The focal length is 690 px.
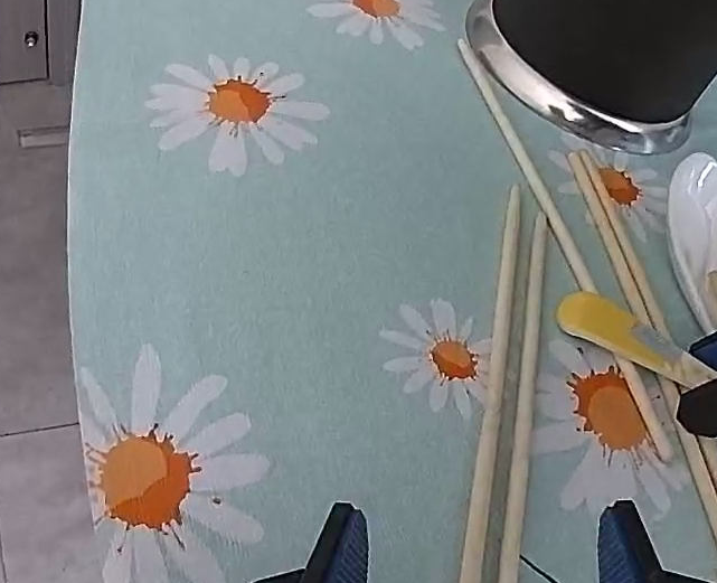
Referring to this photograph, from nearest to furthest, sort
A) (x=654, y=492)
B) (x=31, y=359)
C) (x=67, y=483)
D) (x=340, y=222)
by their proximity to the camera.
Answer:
(x=654, y=492)
(x=340, y=222)
(x=67, y=483)
(x=31, y=359)

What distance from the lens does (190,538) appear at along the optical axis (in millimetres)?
148

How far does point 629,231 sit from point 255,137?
0.14 metres

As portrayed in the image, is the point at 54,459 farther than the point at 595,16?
Yes

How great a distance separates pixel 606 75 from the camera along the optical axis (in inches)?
10.08

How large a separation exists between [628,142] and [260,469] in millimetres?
205

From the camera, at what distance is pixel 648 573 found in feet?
0.27

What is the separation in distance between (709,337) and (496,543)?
101 mm

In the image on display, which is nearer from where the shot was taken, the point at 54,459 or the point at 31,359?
the point at 54,459

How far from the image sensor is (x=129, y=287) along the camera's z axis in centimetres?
18.2

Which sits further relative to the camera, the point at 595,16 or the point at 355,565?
the point at 595,16

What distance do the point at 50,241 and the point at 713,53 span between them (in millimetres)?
1200

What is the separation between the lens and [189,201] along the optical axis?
202mm

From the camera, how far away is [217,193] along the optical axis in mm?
207

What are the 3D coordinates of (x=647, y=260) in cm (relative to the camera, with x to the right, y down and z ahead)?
(10.5, -1.3, 23.9)

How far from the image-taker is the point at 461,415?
0.18 metres

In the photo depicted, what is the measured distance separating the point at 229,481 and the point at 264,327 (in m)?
0.04

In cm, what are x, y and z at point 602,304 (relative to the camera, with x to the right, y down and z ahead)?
(7.6, 0.4, 20.8)

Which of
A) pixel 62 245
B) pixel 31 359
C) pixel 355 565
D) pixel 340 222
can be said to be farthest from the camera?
pixel 62 245

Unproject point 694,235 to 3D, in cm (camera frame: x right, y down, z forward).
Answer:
(12.0, -2.2, 22.8)

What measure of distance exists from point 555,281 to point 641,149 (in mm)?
98

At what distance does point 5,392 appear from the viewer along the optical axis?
1.03 meters

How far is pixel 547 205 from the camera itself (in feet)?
0.78
